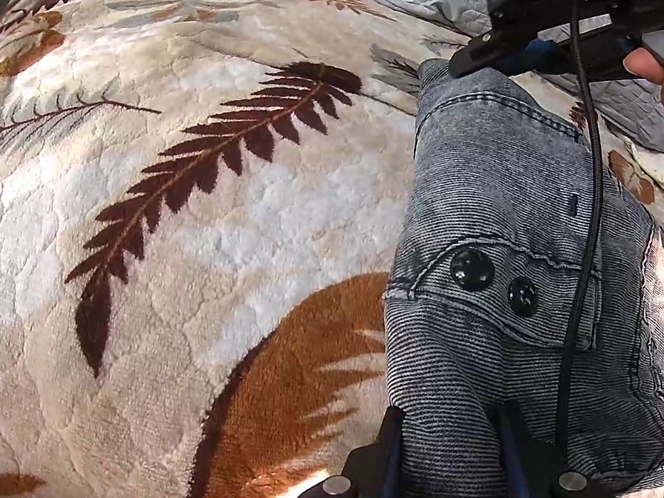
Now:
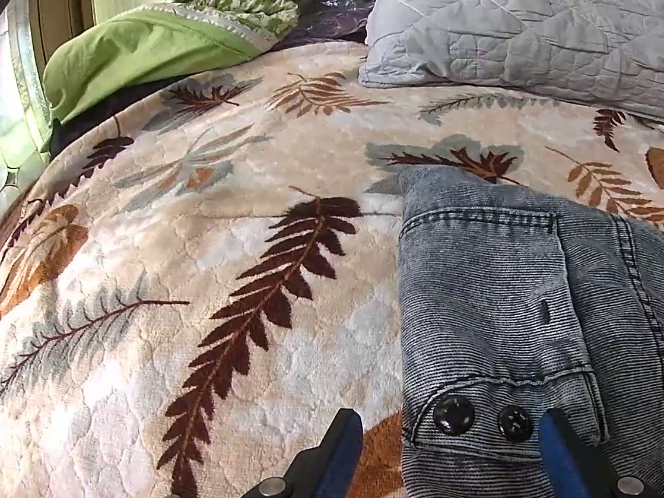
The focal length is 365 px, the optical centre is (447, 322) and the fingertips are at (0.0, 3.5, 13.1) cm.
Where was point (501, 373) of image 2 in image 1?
[522, 242]
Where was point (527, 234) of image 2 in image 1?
[557, 135]
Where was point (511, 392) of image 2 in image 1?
[526, 264]
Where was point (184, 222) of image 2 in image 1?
[179, 41]
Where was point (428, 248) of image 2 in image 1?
[463, 118]
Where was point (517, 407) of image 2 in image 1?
[529, 281]
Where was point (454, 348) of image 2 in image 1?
[481, 204]
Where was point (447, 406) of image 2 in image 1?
[467, 257]
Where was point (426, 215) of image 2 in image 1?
[464, 96]
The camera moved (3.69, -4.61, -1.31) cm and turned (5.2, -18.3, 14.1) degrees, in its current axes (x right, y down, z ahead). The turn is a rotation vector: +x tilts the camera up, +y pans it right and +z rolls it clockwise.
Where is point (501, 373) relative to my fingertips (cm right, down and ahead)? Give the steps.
Same point in image 1: (522, 242)
Lens distortion: small
Without the rotation = (522, 242) rotated by (-5.2, 18.3, -14.1) degrees = (632, 236)
Shift in y = 236 − 373 = -137 px
Pixels from centre = 236 − 322 = -86 px
Depth = (focal length × move down − pixels from centre × move ahead) / shift = (365 × (-4.61) − (-86) × (-1.31)) / (-137) = (-1682.65 − 112.66) / (-137) = -1795.31 / (-137) = 13.1 cm
Right of the camera = (x − centre x) × depth / focal length = (501 − 447) × 13.1 / 365 = 1.9 cm
Down from the camera = (y − centre y) × depth / focal length = (373 − 322) × 13.1 / 365 = 1.8 cm
From the fingertips = (right, down, depth) − fingertips = (1.9, 1.8, 13.1) − (0.0, 3.5, 13.1) = (1.9, -1.7, 0.0) cm
If I closed now, would that point be between the fingertips? maybe
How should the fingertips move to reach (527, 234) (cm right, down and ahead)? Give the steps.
Same point in image 1: (557, 135)
Lens distortion: too large to triangulate
Depth by eye ≈ 17.2 cm
Right of the camera ≈ 3.9 cm
Down from the camera ≈ -4.3 cm
From the fingertips = (right, down, depth) − fingertips = (3.9, -4.3, 17.2) − (0.0, 3.5, 13.1) = (3.9, -7.8, 4.1) cm
If I closed now, would that point be between the fingertips? no
